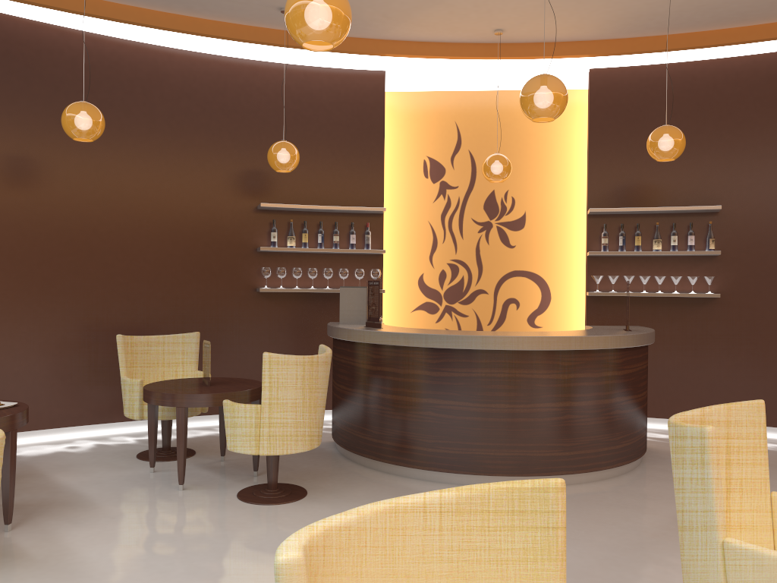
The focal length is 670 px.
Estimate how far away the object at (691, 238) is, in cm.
681.8
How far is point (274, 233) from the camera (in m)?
6.970
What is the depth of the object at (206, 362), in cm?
511.7
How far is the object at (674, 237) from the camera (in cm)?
686.8
